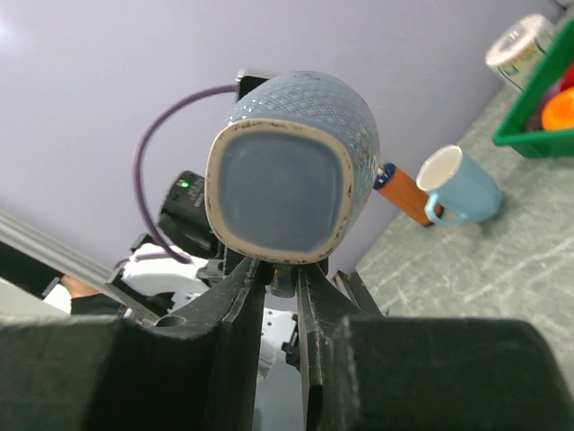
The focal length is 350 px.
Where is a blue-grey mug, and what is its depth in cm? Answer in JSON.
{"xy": [293, 159], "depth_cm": 9.7}
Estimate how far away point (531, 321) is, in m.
0.399
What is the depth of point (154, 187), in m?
0.736
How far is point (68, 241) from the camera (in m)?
0.752
